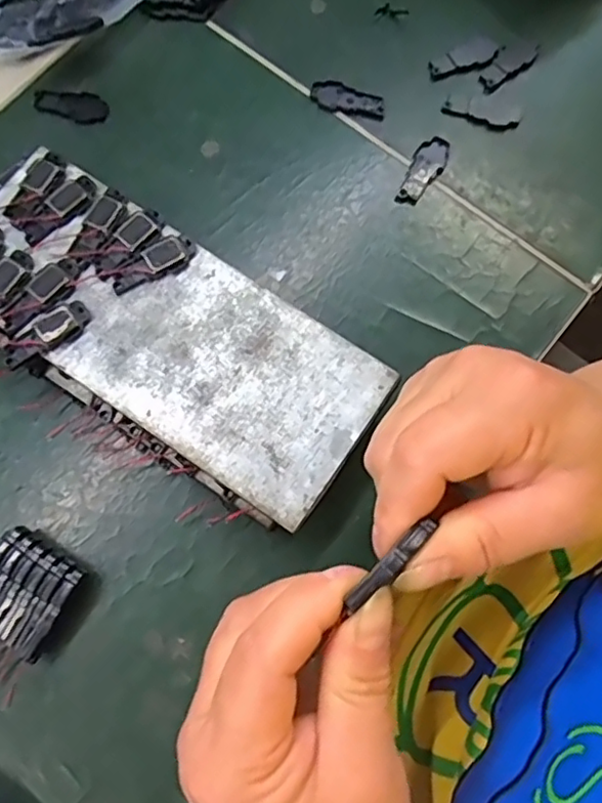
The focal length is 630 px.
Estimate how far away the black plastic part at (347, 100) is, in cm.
32.7
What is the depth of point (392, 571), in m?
0.187
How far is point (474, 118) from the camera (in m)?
0.324
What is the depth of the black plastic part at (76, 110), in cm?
32.7
